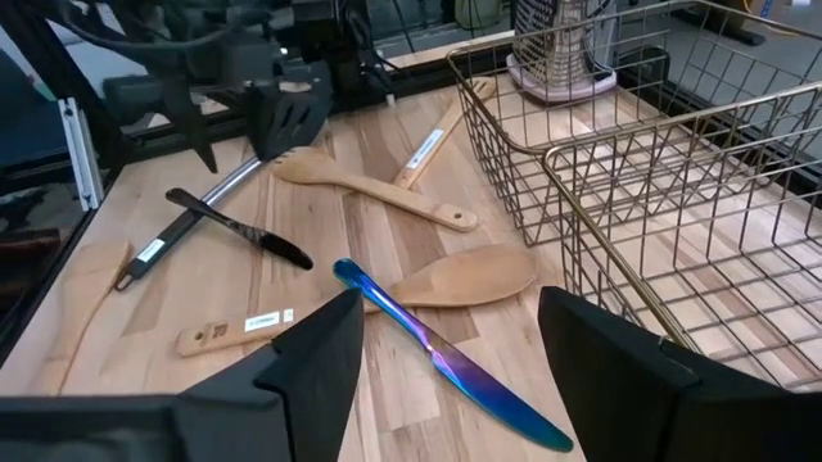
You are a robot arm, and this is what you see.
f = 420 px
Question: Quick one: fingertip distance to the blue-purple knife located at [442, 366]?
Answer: approximately 201 millimeters

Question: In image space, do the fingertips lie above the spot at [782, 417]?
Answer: yes

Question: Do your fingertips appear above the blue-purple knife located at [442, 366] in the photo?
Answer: yes

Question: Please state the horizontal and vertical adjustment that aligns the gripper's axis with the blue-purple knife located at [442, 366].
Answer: 6 millimeters right and 137 millimeters down

